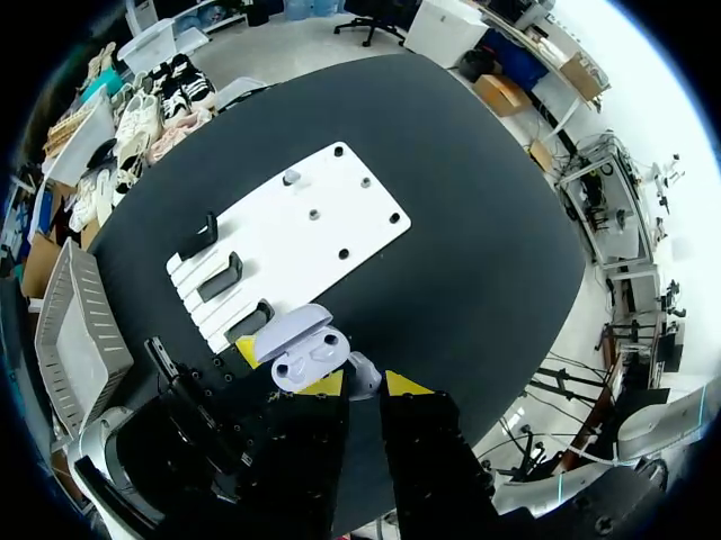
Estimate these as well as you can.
Distance to the spot at column 466, row 352 exceeds distance to the lavender plastic earbud case at column 305, row 349 by how much? Tell me briefly.
Approximately 185 mm.
what is distance of the spot at column 501, row 144 to the camera
Tell me briefly.
Depth: 369 mm.
Find how much deeper the spot at column 441, row 251 is than the spot at column 279, row 361 in this image. Tell me briefly.
195 mm.
Estimate, in the real 3D scene, the distance from the spot at column 441, row 251 to the lavender plastic earbud case at column 305, row 349. Tell me briefly.
Just about 247 mm.
At what distance from the camera does the spot at column 554, row 251 appear? Tell me briefly.
Around 369 mm.
Please tell me the depth of the spot at column 518, row 266 as seen from the camera. Tell me briefly.
That's 342 mm.
Does the spot at column 416, row 395 fall at a range of less than 40 mm from the camera?
no
Between the spot at column 466, row 352 and the spot at column 501, row 144, what's the distance? Tell me briefly.
Approximately 413 mm.
